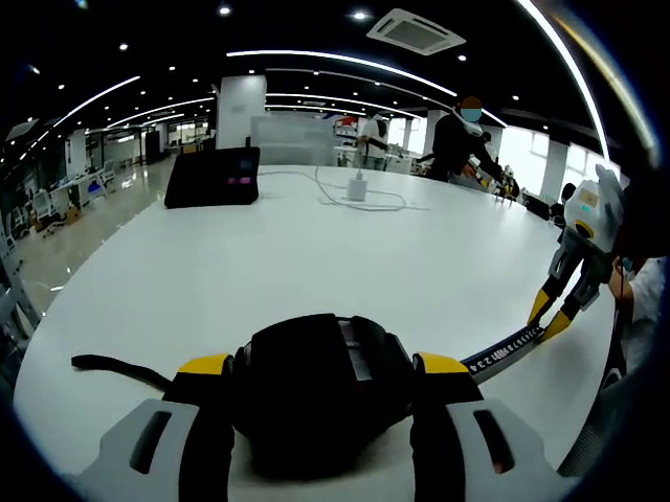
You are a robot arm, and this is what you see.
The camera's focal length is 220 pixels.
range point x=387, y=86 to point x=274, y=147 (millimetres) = 4813
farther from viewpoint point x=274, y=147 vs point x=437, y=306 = point x=274, y=147
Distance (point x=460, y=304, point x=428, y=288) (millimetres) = 47
